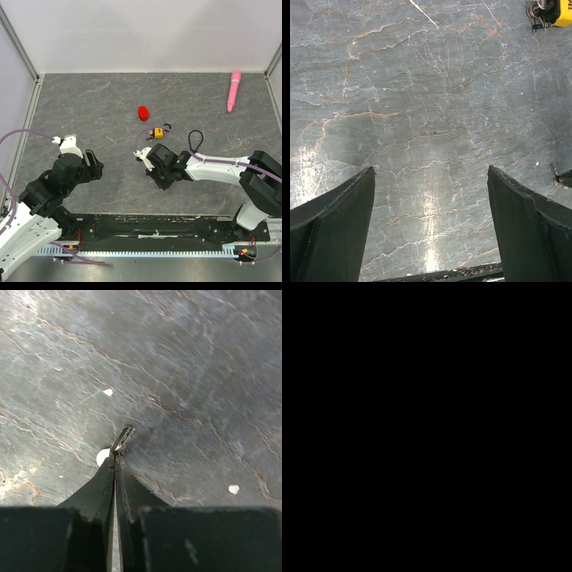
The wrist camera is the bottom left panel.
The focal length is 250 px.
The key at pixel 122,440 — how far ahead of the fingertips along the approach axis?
Something like 0.9 centimeters.
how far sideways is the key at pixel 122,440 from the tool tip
Something like 0.4 centimeters to the right.
